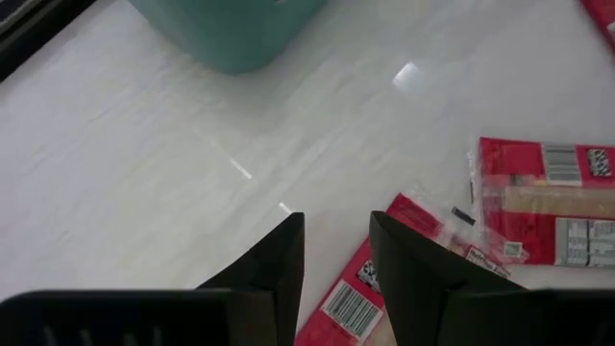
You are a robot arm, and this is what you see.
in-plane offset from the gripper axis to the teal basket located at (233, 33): Left 6.1 cm; up 7.4 cm
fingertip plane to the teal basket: 12.7 cm
